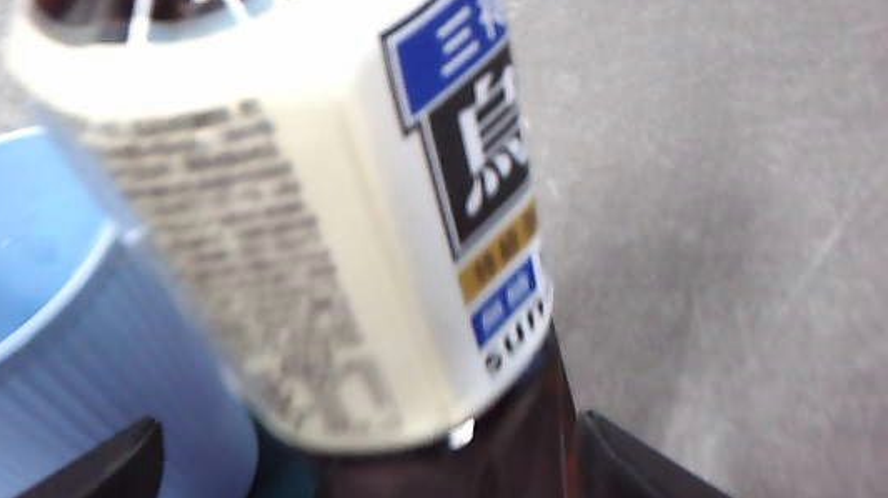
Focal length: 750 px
how far is the hand from the bottle at the finger tips
In meters, please.
0.072 m
